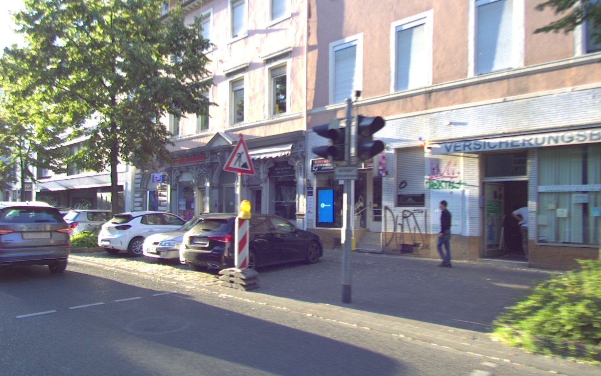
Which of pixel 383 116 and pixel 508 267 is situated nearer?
pixel 508 267

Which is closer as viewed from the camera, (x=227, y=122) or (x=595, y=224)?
(x=595, y=224)

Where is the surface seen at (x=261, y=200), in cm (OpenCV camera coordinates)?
(-169, 52, 1667)

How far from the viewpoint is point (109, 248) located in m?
11.7

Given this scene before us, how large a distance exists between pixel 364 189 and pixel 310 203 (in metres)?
3.58

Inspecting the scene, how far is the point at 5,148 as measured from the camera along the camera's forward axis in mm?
21177

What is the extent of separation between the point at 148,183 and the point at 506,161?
18706 mm

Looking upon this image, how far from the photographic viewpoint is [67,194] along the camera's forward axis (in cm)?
3181

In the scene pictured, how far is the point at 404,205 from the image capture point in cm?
1288

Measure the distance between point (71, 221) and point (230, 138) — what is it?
10.5 m

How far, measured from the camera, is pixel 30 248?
7.08 metres

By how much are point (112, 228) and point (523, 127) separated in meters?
12.3

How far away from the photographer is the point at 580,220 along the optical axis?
9965mm

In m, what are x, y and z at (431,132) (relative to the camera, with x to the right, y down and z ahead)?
(4.00, -1.65, 12.19)

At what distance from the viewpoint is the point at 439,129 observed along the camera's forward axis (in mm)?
12027

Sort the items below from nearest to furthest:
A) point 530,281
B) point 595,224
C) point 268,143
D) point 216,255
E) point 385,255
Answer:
point 216,255 → point 530,281 → point 595,224 → point 385,255 → point 268,143

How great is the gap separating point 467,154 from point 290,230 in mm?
5689

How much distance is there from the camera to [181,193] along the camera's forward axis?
70.1 ft

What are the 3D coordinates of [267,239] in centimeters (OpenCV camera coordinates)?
(-64, 98, 737)

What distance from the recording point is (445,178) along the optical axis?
11900 mm

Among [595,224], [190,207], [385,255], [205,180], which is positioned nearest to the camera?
[595,224]

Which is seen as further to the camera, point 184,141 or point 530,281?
point 184,141

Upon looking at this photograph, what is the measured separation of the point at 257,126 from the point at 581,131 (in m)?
11.3
